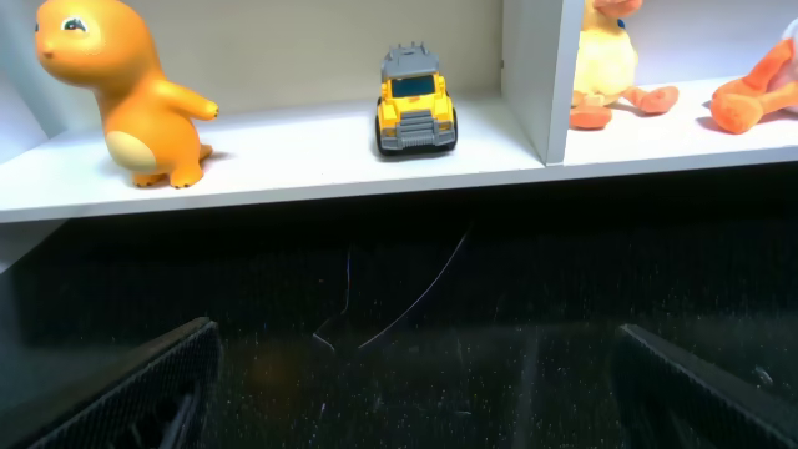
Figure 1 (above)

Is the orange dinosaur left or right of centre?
right
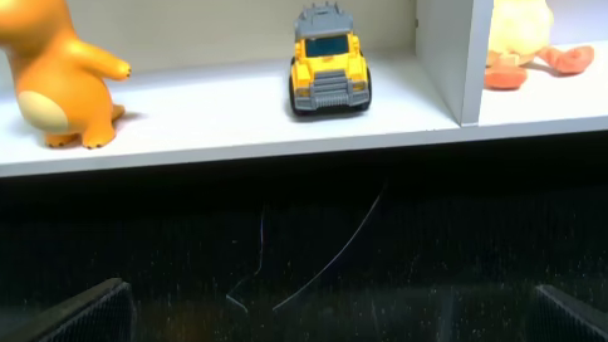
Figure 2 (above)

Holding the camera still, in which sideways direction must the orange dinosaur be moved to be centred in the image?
right
